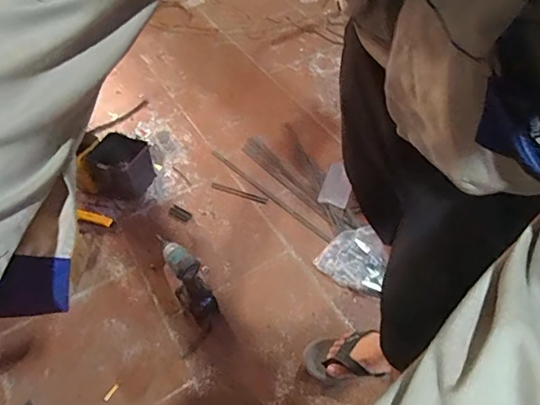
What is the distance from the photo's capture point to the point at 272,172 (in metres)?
1.66

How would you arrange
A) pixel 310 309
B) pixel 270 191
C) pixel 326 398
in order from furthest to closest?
pixel 270 191, pixel 310 309, pixel 326 398

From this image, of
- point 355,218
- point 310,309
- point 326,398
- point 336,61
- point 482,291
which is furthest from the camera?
point 336,61

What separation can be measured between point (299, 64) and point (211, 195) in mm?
866

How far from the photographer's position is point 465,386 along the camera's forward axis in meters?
0.16

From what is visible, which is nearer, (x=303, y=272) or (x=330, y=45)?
(x=303, y=272)

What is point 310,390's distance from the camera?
1.15 m

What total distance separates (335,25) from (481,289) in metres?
2.32

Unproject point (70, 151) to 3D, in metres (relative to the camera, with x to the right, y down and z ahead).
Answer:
(-0.145, -0.037, 0.349)

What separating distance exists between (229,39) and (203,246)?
1.21 meters

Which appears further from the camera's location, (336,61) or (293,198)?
(336,61)

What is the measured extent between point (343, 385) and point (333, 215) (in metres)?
0.54

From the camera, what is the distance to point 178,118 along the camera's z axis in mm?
1899

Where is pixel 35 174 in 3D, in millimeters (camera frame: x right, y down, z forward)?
(-162, -20, 333)

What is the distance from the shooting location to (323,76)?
2.07 m

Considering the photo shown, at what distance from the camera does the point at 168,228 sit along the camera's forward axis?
153.8 centimetres

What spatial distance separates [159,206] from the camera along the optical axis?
1.60m

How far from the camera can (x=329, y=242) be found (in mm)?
1426

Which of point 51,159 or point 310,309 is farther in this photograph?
point 310,309

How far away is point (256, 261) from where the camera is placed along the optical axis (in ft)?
4.60

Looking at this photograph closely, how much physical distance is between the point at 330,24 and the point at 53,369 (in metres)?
1.92

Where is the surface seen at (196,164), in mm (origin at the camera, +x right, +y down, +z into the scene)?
(-269, -138, 1728)

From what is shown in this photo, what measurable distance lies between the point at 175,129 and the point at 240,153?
29.3cm
